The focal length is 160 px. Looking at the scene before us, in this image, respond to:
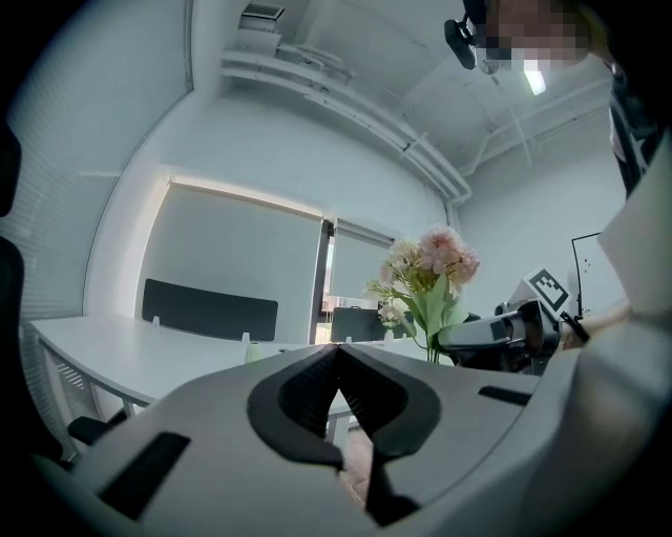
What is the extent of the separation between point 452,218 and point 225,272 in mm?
2798

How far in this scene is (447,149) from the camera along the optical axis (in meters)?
1.74

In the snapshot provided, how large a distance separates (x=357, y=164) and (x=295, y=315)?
1479 mm

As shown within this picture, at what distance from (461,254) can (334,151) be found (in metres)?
1.57

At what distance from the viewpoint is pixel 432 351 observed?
15.9 centimetres

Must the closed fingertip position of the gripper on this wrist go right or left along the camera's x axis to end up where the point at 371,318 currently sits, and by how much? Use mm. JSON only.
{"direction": "right", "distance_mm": 240}

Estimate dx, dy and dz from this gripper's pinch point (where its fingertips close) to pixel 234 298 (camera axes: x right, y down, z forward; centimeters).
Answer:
(-55.3, 10.8, 65.3)

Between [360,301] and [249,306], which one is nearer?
[249,306]

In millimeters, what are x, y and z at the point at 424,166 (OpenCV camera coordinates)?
(1108, -1280, 1622)

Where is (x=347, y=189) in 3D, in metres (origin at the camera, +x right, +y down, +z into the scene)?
(0.096, -0.681, 1.271)

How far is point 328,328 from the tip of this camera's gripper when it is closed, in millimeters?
1240

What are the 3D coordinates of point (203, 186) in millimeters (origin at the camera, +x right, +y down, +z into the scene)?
(-963, -601, 874)

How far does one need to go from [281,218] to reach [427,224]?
1670mm

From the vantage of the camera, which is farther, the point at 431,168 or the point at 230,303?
the point at 431,168

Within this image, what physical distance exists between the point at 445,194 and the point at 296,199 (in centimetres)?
220.2

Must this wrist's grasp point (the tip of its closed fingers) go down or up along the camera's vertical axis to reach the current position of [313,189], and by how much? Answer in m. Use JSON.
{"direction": "up", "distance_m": 0.661}

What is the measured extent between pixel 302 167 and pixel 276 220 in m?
0.48

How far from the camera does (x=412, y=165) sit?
68.46 inches

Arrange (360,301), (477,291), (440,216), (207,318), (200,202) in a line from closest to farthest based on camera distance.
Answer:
(207,318)
(200,202)
(360,301)
(477,291)
(440,216)

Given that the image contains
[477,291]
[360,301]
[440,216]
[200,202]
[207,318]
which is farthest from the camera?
[440,216]

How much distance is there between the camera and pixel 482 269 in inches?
66.27

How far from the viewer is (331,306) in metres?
1.31

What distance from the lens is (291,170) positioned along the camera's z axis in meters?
1.07

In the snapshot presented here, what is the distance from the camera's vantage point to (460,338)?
13.5 centimetres

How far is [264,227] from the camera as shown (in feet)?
3.46

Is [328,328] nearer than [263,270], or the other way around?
[263,270]

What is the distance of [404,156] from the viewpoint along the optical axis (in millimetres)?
1626
